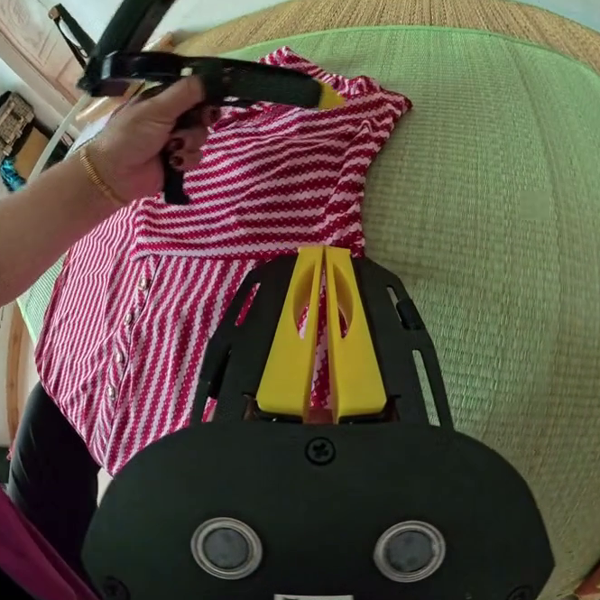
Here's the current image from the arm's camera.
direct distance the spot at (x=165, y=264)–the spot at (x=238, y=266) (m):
0.100
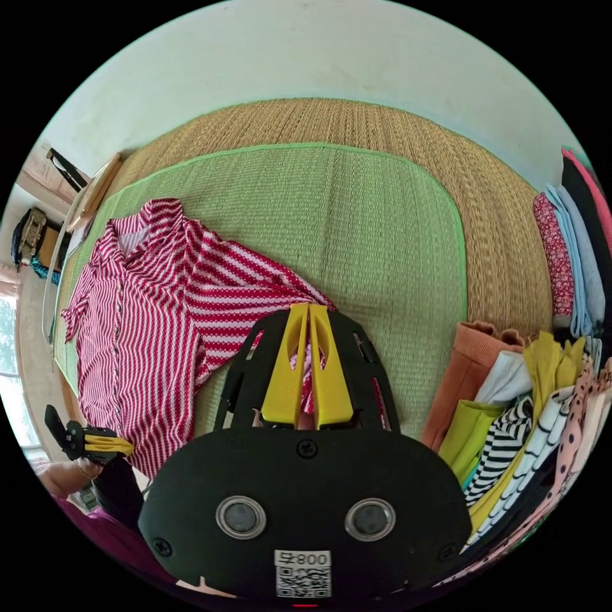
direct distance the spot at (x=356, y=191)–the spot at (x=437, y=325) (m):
0.212
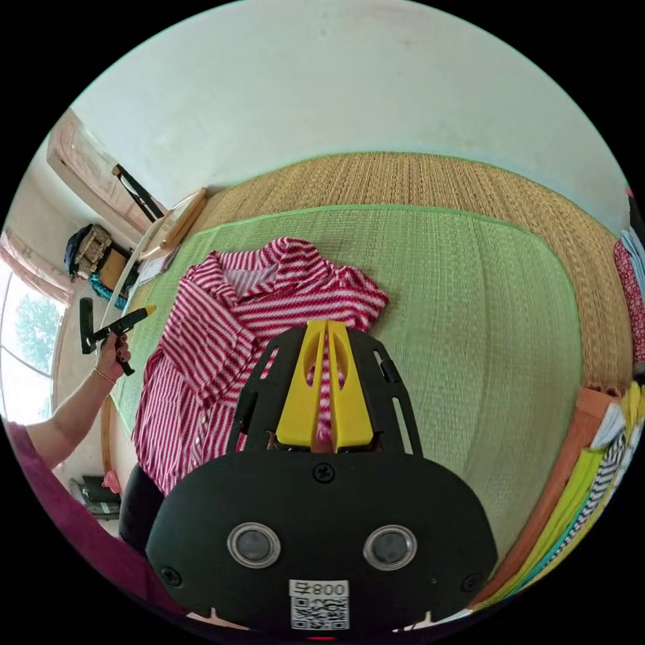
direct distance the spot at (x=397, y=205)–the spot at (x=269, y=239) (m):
0.274
